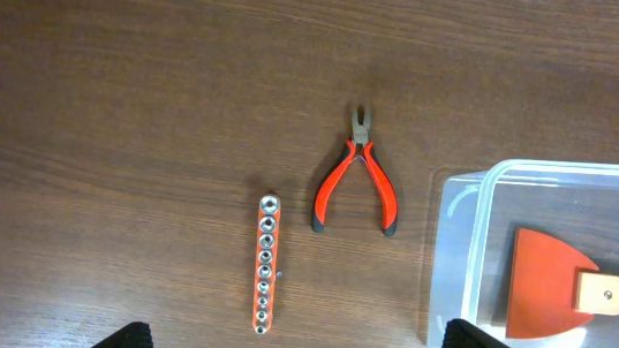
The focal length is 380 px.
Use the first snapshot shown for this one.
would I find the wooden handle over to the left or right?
right

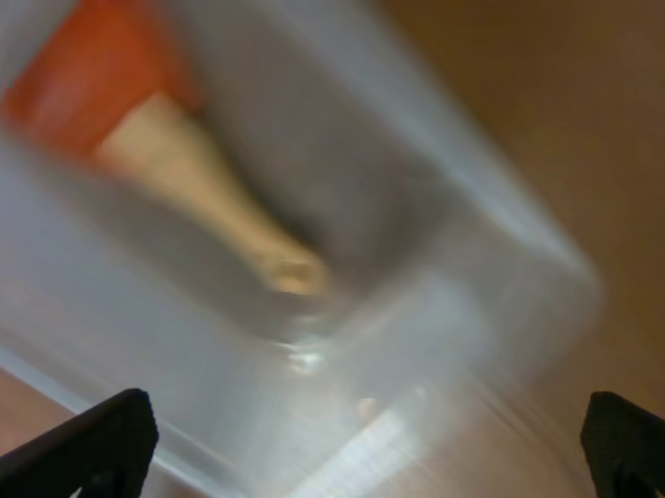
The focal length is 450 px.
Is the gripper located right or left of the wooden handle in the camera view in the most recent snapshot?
right

